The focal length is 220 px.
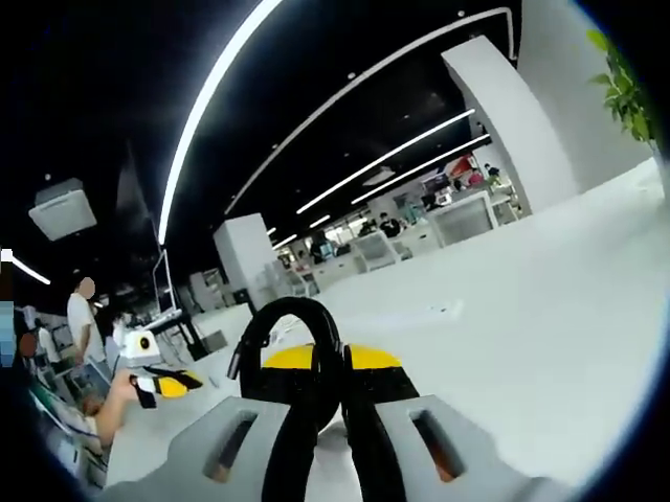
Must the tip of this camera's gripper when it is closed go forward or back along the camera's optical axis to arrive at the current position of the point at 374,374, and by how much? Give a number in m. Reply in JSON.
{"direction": "back", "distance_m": 0.050}

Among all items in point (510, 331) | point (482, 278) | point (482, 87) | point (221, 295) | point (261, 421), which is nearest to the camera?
point (261, 421)

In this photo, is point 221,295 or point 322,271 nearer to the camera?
point 322,271

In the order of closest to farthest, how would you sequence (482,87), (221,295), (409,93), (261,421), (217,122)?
1. (261,421)
2. (482,87)
3. (217,122)
4. (409,93)
5. (221,295)

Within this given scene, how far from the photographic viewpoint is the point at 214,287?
16.930 ft

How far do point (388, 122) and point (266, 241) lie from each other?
3.764 meters

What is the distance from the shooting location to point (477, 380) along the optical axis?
13.6 centimetres

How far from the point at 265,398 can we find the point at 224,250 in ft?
18.058

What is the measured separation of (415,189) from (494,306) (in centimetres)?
535.3

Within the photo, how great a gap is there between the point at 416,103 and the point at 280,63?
2.371 metres

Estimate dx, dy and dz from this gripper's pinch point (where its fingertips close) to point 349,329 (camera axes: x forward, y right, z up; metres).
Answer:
(0.277, 0.018, -0.104)

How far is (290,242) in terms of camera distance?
18.098 feet

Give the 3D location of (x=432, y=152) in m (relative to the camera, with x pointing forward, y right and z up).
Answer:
(4.758, 2.463, 2.377)

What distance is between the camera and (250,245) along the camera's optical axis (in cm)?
494.6

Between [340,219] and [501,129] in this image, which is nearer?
[501,129]

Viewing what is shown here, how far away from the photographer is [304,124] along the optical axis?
2760 mm

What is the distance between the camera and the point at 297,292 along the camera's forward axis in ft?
12.650

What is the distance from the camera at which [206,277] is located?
518.0 centimetres

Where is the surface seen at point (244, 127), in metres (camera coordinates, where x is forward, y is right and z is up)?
(2.368, -1.147, 1.545)

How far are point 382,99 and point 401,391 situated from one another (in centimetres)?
353.2

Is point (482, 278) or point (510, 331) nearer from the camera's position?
point (510, 331)

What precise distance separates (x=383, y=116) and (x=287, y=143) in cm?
164.5

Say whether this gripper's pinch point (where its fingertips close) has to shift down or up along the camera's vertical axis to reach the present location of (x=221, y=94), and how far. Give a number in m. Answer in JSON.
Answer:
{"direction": "up", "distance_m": 1.656}

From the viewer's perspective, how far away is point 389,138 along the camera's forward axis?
155.78 inches

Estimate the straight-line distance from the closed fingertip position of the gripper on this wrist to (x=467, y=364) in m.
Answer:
0.138

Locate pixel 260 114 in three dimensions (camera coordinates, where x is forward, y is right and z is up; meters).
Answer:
(2.262, -0.909, 1.640)

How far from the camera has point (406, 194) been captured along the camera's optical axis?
520.2 centimetres
